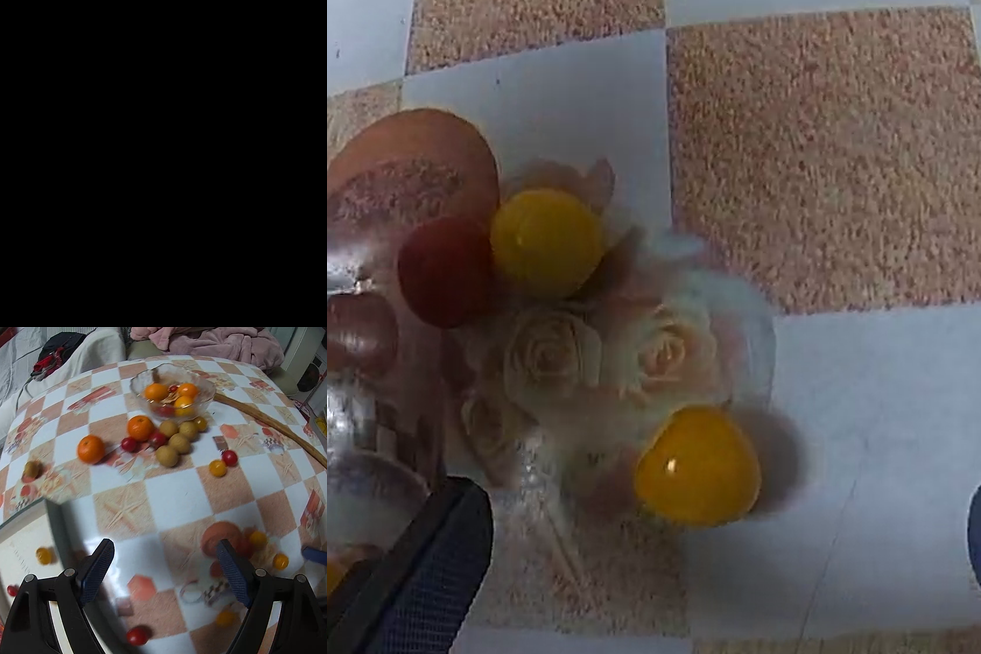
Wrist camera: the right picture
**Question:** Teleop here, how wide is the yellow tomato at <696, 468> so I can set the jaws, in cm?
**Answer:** Around 2 cm, I'd say.

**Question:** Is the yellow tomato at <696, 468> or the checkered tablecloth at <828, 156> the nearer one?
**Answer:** The yellow tomato.

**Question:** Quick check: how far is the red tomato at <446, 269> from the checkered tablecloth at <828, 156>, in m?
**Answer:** It's about 0.08 m.

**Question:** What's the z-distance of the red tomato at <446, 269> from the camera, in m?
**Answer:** Depth: 0.13 m.

